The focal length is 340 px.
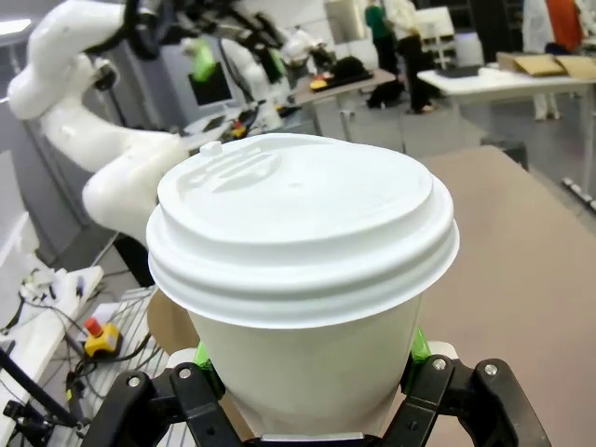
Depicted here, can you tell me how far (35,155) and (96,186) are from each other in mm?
3423

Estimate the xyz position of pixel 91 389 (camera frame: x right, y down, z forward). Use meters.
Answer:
(-0.481, 0.370, 0.630)

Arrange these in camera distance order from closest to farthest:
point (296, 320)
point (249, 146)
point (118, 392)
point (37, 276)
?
point (296, 320) < point (118, 392) < point (249, 146) < point (37, 276)

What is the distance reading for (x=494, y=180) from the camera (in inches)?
23.81

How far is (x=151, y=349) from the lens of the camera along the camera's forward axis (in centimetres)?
69.5

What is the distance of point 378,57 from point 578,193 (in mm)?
3306

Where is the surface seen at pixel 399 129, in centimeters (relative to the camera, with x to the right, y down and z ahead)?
(111.7, -110.8, 349.7)

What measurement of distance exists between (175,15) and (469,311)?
1.535 ft

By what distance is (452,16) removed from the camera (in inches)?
190.34

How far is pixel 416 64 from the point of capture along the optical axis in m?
3.60

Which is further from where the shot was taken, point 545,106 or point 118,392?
point 545,106

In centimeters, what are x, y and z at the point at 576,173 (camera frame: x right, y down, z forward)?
(218.3, -45.0, 198.8)

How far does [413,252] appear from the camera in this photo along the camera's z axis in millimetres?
66

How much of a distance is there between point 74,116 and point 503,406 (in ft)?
2.75

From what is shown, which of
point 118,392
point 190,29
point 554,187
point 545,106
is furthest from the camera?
point 545,106

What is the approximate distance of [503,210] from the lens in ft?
1.71

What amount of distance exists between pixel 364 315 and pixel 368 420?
6.5cm

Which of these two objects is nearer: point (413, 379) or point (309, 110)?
point (413, 379)

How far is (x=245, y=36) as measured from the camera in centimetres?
33.9

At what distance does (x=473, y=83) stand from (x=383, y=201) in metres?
1.60

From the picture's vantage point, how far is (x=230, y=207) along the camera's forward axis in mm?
78

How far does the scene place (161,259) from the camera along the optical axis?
0.237 feet

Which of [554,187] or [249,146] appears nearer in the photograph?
[249,146]
